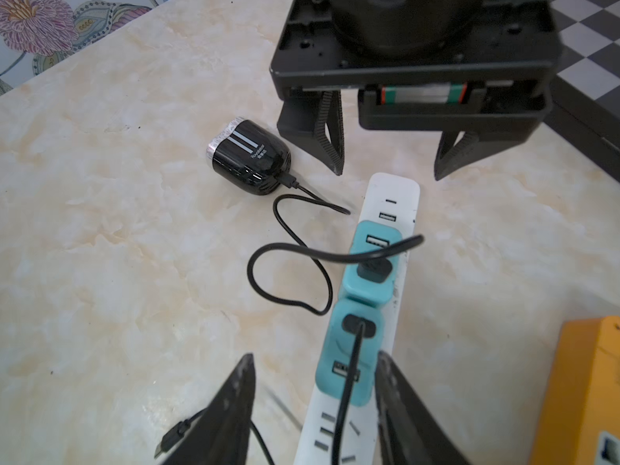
From the camera's point of view, is the spot at pixel 439,320 or the spot at pixel 329,366 farther away?
Answer: The spot at pixel 439,320 is the more distant one.
quick q: the spot at pixel 367,397 farther from cam than the spot at pixel 571,146? (yes/no)
Answer: No
The spot at pixel 425,82 nearer to the lens than the spot at pixel 188,133? (yes/no)
Answer: Yes
Give an estimate of the distance between the spot at pixel 367,397 and the spot at pixel 439,320. In inches, please.
Answer: Looks like 3.8 inches.
Between the spot at pixel 329,366 and the spot at pixel 188,133, what's the distance in inches?
Answer: Around 10.3 inches, point to point.
How far is the spot at pixel 194,135 from where the picture was taken in inches?
Answer: 11.0 inches from the camera.
How far apart, point to point, are the spot at pixel 571,146 and the spot at pixel 194,135 in inches?
Answer: My estimate is 14.6 inches.
